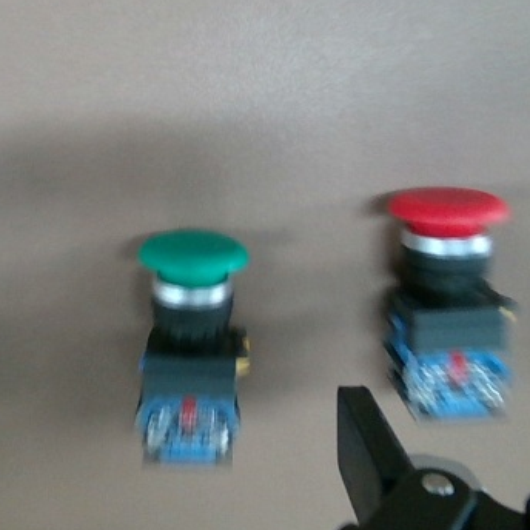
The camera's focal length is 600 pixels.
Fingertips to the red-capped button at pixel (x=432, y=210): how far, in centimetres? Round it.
11 centimetres.
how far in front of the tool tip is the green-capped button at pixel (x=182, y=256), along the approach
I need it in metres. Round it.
0.04 metres.
